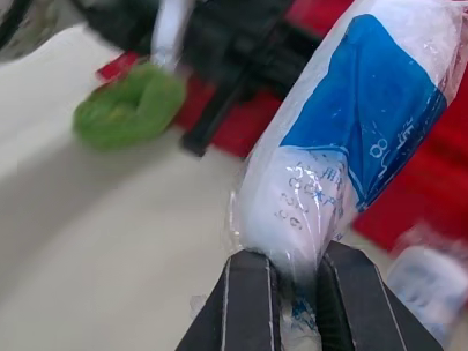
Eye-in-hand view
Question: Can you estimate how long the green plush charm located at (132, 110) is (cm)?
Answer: 6.7 cm

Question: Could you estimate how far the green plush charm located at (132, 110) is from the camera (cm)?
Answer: 26.8 cm

